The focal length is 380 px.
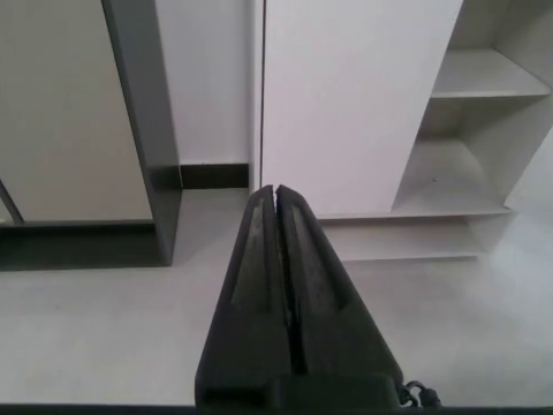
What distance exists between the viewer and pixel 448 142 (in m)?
0.90

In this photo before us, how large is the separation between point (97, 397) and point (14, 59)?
20.37 inches

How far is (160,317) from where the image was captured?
69.1 cm

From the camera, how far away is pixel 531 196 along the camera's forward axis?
718 mm

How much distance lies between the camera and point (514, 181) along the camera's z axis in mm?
730

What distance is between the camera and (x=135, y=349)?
64.2 cm

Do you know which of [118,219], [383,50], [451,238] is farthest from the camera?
[451,238]

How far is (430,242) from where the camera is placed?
84.1cm

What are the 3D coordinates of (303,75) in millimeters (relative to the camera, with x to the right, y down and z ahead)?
(36, -183, 527)

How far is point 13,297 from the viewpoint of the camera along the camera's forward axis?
0.70 metres

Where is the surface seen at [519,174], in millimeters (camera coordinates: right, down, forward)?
(440, -60, 718)

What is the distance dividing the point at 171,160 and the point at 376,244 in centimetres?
48.0

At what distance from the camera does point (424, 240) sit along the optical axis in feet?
2.77

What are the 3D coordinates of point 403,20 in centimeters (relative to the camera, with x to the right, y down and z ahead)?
(16.3, -24.1, 49.9)

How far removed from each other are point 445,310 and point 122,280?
0.65 metres

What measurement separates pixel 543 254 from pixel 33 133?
103.7cm

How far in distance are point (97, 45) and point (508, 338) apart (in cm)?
84.1

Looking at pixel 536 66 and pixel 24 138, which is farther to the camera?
pixel 536 66

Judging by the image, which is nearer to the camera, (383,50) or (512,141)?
(383,50)

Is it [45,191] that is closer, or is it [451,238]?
[45,191]

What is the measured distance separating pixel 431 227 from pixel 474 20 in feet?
1.39

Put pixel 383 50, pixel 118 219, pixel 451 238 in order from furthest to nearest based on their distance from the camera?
pixel 451 238
pixel 118 219
pixel 383 50

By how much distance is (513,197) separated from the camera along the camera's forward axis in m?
0.74
